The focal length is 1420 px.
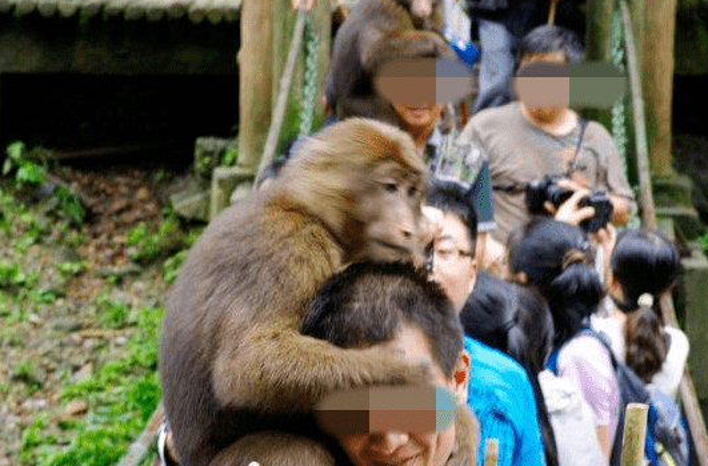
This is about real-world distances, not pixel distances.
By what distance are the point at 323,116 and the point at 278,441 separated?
399cm

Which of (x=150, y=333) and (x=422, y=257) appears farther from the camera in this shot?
(x=150, y=333)

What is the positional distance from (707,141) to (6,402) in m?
5.23

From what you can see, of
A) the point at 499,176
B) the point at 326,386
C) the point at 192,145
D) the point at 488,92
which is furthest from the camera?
the point at 192,145

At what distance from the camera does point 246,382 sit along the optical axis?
279 cm

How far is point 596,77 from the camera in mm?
6292

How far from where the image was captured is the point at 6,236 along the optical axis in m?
8.96

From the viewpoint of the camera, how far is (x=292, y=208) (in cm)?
314

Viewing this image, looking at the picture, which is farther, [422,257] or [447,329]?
[422,257]

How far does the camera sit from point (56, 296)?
8.56 m

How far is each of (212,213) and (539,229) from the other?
139 inches

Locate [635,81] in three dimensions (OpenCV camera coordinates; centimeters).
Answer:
(127, -68, 641)

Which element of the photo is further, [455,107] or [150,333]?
[150,333]

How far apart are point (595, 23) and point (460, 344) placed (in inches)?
182

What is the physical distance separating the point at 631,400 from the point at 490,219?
3.30ft

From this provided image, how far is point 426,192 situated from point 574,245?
449 millimetres

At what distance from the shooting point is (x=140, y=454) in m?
4.32

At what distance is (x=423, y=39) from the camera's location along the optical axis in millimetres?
5126

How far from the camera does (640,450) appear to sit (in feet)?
7.52

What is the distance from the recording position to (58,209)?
30.6 ft

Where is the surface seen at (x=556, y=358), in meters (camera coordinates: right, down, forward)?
(0.50, 0.31, 3.52)

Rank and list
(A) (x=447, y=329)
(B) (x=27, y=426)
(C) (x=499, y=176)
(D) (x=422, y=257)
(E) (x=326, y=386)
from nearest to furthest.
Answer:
(A) (x=447, y=329), (E) (x=326, y=386), (D) (x=422, y=257), (C) (x=499, y=176), (B) (x=27, y=426)

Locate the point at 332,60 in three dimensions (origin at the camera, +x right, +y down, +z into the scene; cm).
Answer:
(-9, -70, 573)
